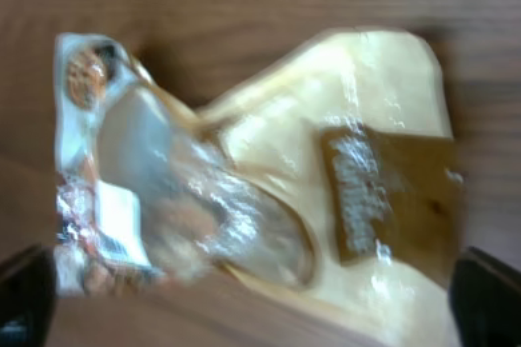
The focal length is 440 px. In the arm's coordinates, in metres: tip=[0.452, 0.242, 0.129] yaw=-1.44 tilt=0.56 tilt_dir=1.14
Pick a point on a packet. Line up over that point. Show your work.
Packet: pixel (315, 152)
Going straight down, the gripper lands at: (369, 160)
Offset right in the picture ≈ -0.023 m
Offset up in the picture ≈ 0.001 m
Picture right, in the arm's axes = (cos(yaw), sin(yaw)) = (cos(-1.44), sin(-1.44)) = (0.130, -0.991)
Picture up, in the arm's axes = (-sin(yaw), cos(yaw)) = (0.991, 0.130)
Move = offset right × picture right + offset up × picture up = -0.023 × (0.130, -0.991) + 0.001 × (0.991, 0.130) = (-0.002, 0.023) m
Target = tip + move = (0.452, 0.242) + (-0.002, 0.023) = (0.450, 0.265) m
Distance to move = √((-0.002)² + 0.023²) = 0.023 m
Lined up to begin with (within 0.02 m)? 0.023 ≥ 0.02, so no
